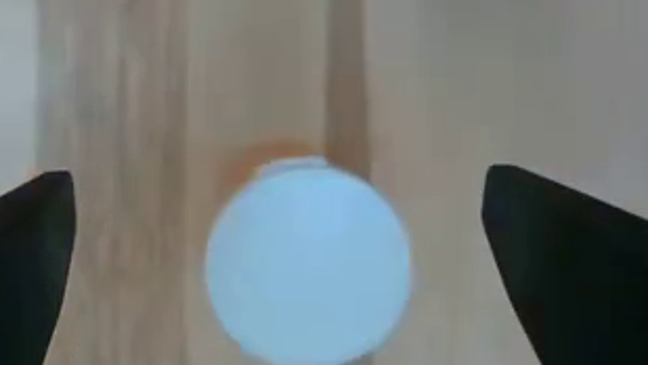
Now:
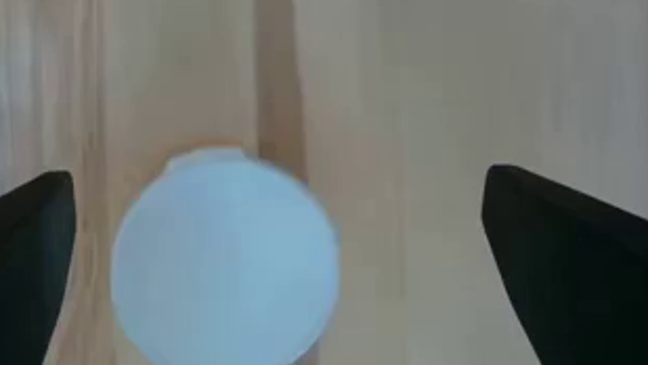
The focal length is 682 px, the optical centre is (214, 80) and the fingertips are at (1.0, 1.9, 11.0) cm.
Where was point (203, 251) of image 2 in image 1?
[291, 248]
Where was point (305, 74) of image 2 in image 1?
[373, 84]
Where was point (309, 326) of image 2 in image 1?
[385, 319]
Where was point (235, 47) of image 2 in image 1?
[309, 56]
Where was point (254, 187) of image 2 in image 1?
[330, 189]
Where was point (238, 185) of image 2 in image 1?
[316, 186]
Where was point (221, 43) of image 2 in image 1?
[295, 51]
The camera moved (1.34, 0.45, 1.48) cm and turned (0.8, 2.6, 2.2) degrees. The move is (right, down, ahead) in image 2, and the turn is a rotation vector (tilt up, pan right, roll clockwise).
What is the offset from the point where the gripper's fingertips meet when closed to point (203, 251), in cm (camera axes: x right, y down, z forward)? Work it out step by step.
Same point in image 1: (291, 248)
Lens distortion: small
Without the rotation = (291, 248) rotated by (-0.8, -2.6, -2.2) degrees = (267, 255)
Disparity in x = 267 − 203 = 64 px
Pixels from centre = 267 − 214 = 53 px
Depth = (focal length × move right − pixels from centre × move ahead) ÷ disparity = (682 × 1.34 − 53 × 1.48) ÷ 64 = (913.88 − 78.44) ÷ 64 = 835.44 ÷ 64 = 13.1 cm
Right of the camera = (x − centre x) × depth ÷ focal length = (203 − 214) × 13.1 ÷ 682 = -0.2 cm
Down from the camera = (y − centre y) × depth ÷ focal length = (251 − 80) × 13.1 ÷ 682 = 3.3 cm
Offset = (right, down, depth) − fingertips = (-0.2, 3.3, 13.1) − (1.0, 1.9, 11.0) = (-1.2, 1.4, 2.1) cm
Between the fingers? no
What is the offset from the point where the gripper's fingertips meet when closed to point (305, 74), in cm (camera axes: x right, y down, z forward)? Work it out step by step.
Same point in image 1: (373, 84)
Lens distortion: small
Without the rotation = (373, 84) rotated by (-0.8, -2.6, -2.2) degrees = (341, 88)
Disparity in x = 341 − 305 = 36 px
Pixels from centre = 341 − 214 = 127 px
Depth = (focal length × move right − pixels from centre × move ahead) ÷ disparity = (682 × 1.34 − 127 × 1.48) ÷ 36 = (913.88 − 187.96) ÷ 36 = 725.92 ÷ 36 = 20.2 cm
Right of the camera = (x − centre x) × depth ÷ focal length = (305 − 214) × 20.2 ÷ 682 = 2.7 cm
Down from the camera = (y − centre y) × depth ÷ focal length = (74 − 80) × 20.2 ÷ 682 = -0.2 cm
Offset = (right, down, depth) − fingertips = (2.7, -0.2, 20.2) − (1.0, 1.9, 11.0) = (1.7, -2.1, 9.2) cm
Between the fingers? no
